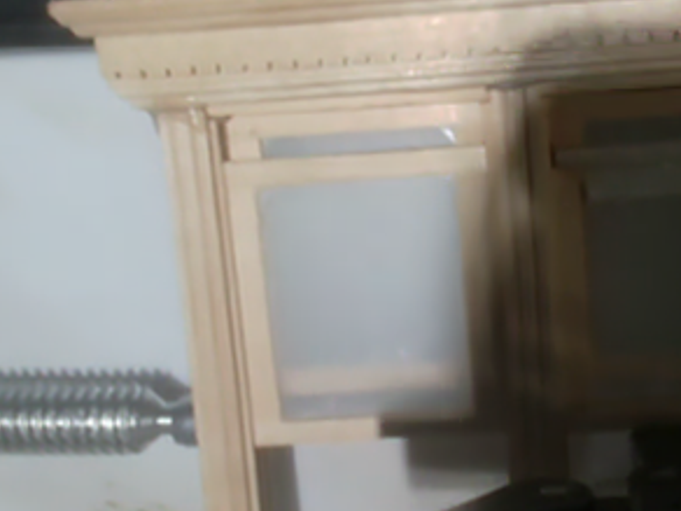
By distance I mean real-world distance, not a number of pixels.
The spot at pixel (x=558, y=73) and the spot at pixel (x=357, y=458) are 0.104 m apart.
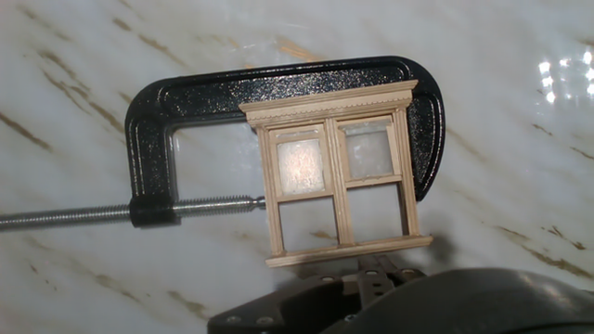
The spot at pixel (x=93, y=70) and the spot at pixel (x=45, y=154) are 0.092 m apart.
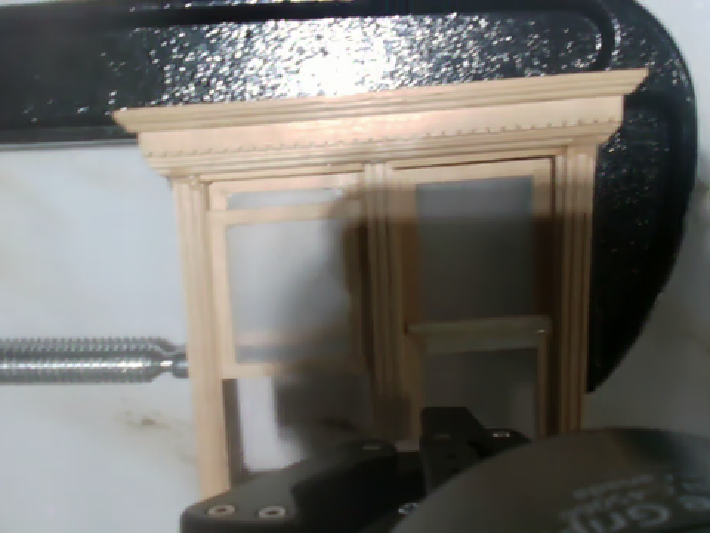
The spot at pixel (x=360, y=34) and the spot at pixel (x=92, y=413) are 0.174 m apart.
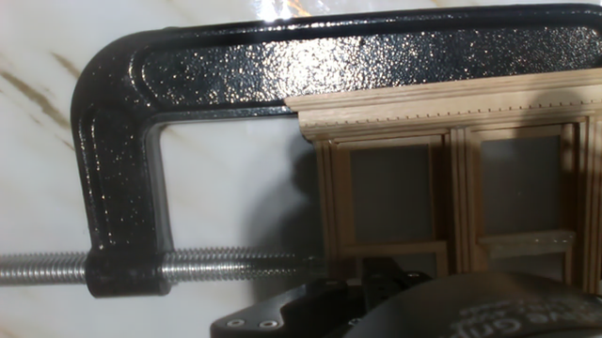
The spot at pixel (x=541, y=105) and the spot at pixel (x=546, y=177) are 0.043 m apart.
